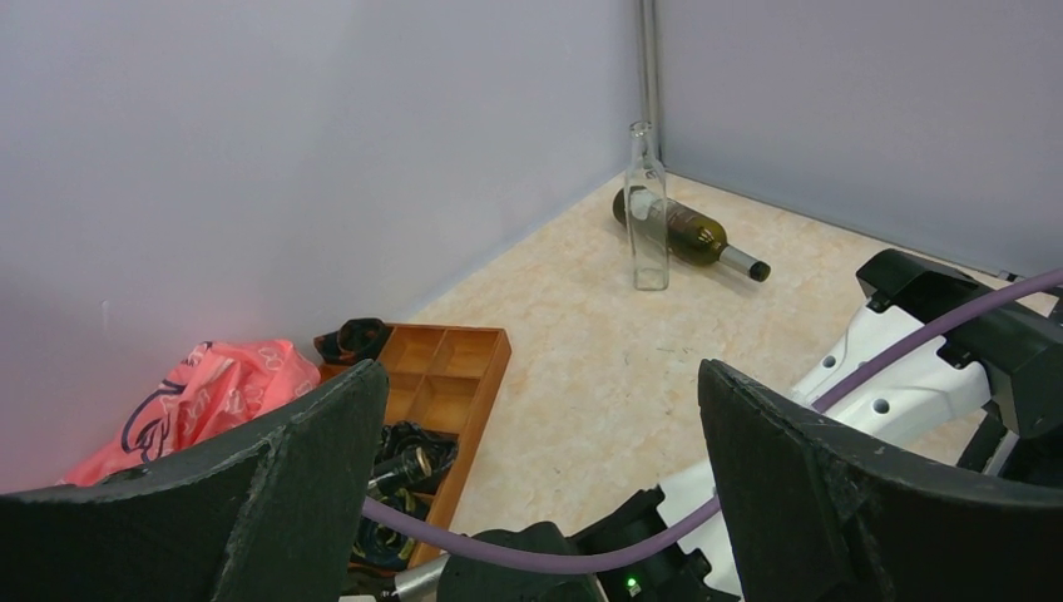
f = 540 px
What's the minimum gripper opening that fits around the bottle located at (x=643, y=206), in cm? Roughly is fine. Around 6cm, I'd say.
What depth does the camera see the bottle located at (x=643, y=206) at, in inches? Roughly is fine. Close to 30in.
